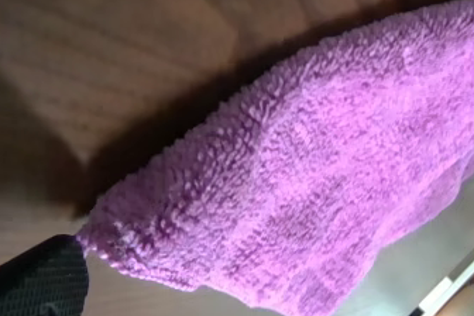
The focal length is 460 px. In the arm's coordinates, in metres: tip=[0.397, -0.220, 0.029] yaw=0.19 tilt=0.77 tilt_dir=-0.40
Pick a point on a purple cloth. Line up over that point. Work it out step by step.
Purple cloth: at (257, 167)
Where the gripper would land: (223, 180)
Error right in the image ≈ 0.010 m
Error up in the image ≈ -0.006 m (measured parallel to the ground, though from here the point appears above the landing spot)
Image right, in the arm's axes = (cos(yaw), sin(yaw)) = (cos(0.19), sin(0.19)) = (0.982, 0.189)
Image up, in the arm's axes = (-sin(yaw), cos(yaw)) = (-0.189, 0.982)
Move = error right × image right + error up × image up = 0.010 × (0.982, 0.189) + (-0.006) × (-0.189, 0.982) = (0.011, -0.004) m
Target = tip + move = (0.397, -0.220) + (0.011, -0.004) = (0.408, -0.224) m
Length of the move = √(0.011² + (-0.004)²) = 0.012 m
Lined up already (within 0.02 m)? 0.012 < 0.02, so yes
